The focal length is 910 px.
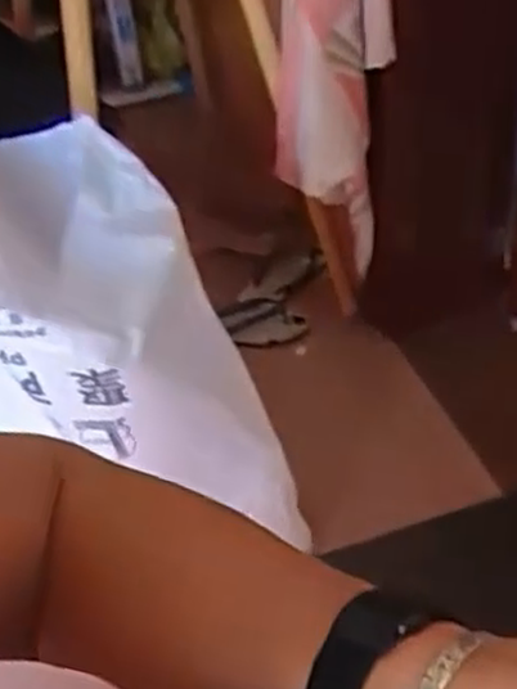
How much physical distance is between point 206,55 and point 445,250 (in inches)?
35.06

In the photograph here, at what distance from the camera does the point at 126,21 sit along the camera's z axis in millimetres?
2326

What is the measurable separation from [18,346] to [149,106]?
134.1cm

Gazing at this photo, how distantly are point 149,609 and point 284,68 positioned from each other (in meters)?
1.10

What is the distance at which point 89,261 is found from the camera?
110.4 centimetres

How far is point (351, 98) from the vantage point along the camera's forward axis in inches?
50.25

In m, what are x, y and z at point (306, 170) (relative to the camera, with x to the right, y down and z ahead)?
(0.073, -0.259, 1.372)

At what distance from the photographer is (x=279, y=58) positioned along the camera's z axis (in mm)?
1339

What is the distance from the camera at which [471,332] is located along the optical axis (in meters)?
1.76

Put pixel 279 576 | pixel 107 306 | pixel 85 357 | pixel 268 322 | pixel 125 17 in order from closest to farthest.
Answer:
pixel 279 576, pixel 85 357, pixel 107 306, pixel 268 322, pixel 125 17

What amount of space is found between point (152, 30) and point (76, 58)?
1.16m

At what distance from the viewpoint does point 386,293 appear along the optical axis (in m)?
1.84

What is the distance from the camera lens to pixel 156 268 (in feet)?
3.53

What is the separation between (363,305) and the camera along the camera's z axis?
1877 millimetres

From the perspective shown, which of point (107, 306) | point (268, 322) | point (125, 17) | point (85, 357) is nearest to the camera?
point (85, 357)

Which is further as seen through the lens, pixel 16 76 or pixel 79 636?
pixel 16 76

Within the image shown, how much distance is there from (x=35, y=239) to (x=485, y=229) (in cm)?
87.8

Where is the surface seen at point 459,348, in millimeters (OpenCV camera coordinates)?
(401, 9, 1794)

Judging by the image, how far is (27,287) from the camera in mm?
1110

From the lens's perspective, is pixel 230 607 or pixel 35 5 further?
pixel 35 5

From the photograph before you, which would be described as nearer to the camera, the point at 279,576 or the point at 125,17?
the point at 279,576

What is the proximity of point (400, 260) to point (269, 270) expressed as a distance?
270 millimetres

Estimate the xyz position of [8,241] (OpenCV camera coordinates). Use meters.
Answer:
(-0.299, -0.124, 1.134)
